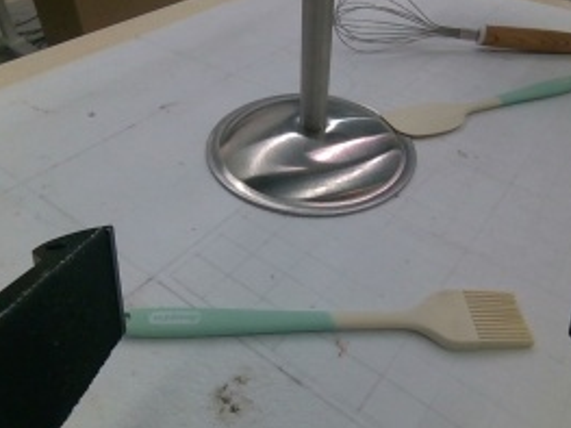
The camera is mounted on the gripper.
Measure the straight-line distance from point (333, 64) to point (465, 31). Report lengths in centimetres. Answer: Just about 15.6 cm.
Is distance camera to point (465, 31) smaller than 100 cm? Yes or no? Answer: yes
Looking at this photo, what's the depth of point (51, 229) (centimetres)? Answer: Approximately 27.5 cm.
